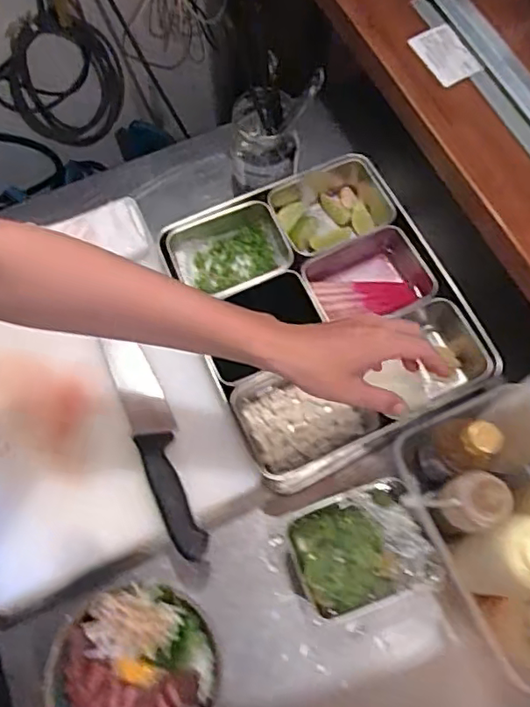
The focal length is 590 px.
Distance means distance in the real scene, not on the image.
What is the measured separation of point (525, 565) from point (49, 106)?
125.5 centimetres

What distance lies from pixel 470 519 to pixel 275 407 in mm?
246

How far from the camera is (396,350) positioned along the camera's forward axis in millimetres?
508

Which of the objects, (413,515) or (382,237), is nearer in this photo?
(413,515)

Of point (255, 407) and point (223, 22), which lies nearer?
point (255, 407)

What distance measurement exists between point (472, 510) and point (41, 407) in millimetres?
462

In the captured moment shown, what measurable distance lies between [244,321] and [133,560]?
0.318 m

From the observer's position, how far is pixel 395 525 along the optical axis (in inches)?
23.61

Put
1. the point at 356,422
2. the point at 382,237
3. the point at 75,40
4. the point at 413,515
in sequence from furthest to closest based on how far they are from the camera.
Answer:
the point at 75,40 → the point at 382,237 → the point at 356,422 → the point at 413,515

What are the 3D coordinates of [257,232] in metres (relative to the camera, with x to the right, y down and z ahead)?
(-0.010, -0.159, 0.770)

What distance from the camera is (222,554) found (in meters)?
0.644

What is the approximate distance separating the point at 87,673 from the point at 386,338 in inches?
16.51

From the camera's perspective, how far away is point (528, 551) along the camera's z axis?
0.485m

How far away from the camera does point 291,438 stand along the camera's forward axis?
26.17 inches

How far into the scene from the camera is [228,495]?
61.4 centimetres

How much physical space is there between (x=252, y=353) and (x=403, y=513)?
9.61 inches

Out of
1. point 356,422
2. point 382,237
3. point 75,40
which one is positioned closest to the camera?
point 356,422

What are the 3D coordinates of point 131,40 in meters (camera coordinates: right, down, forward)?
(-0.268, -0.627, 1.157)

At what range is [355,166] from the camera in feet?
2.556

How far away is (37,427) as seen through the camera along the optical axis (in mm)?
654

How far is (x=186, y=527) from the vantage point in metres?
0.593

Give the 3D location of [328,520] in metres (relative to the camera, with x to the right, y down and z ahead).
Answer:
(0.067, 0.177, 0.628)
